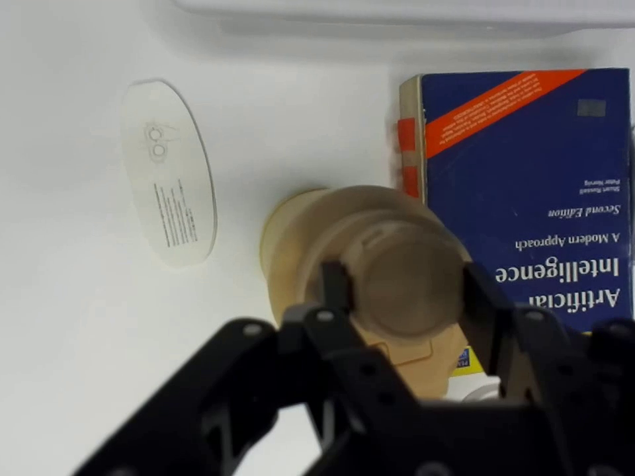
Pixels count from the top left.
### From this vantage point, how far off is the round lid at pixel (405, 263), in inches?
approx. 6.2 inches

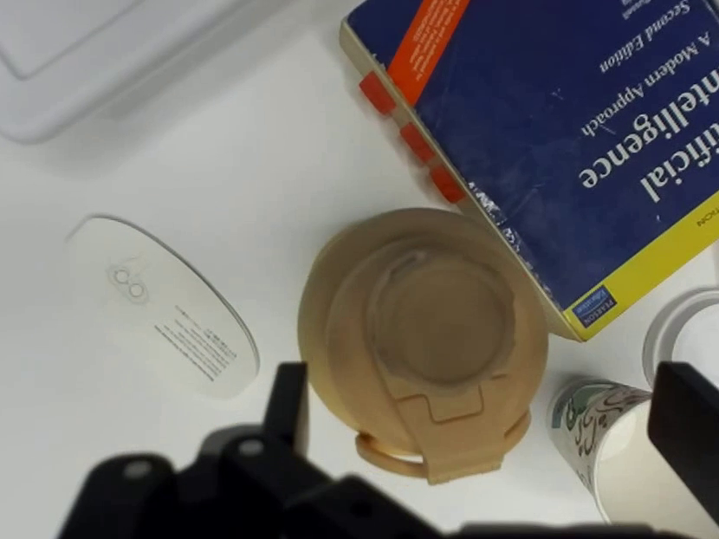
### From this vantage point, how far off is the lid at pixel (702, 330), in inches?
approx. 16.8 inches

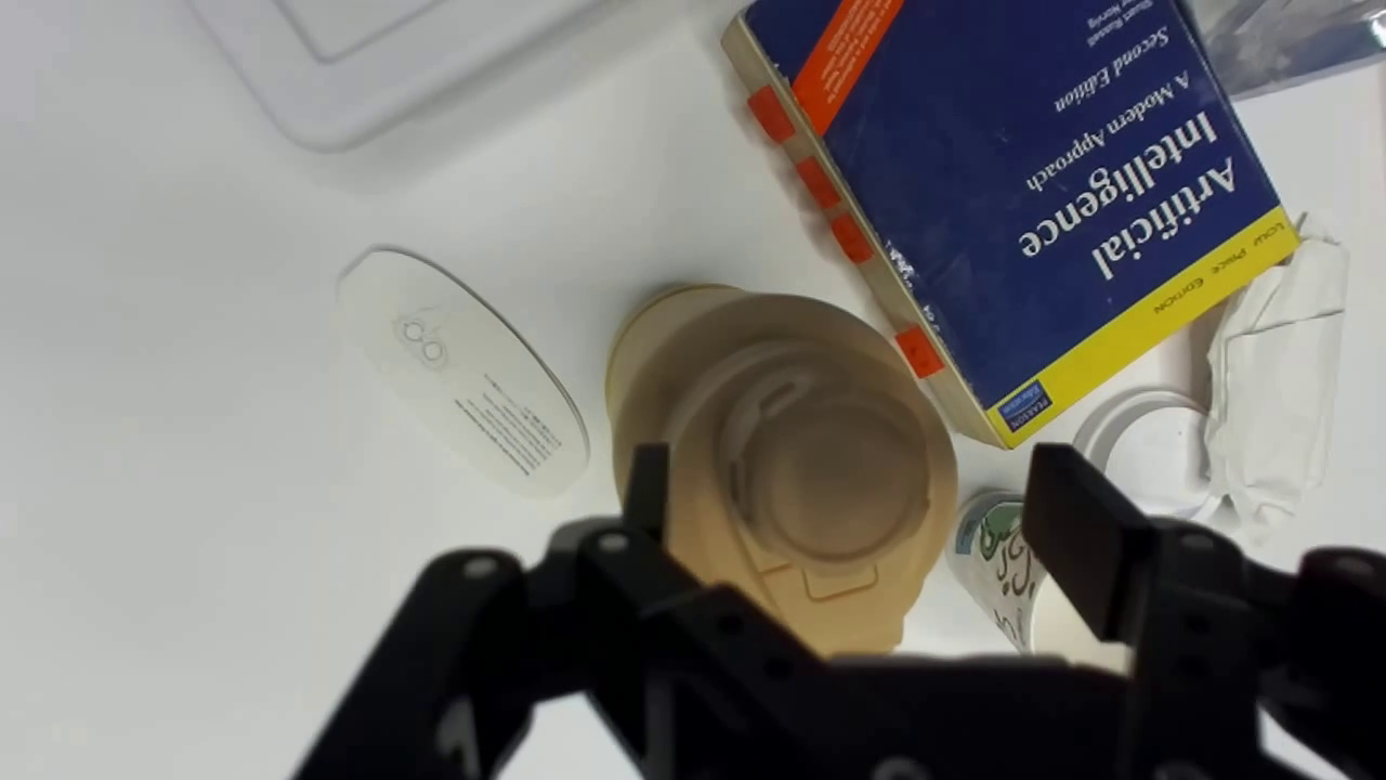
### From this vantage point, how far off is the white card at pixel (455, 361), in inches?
approx. 15.6 inches

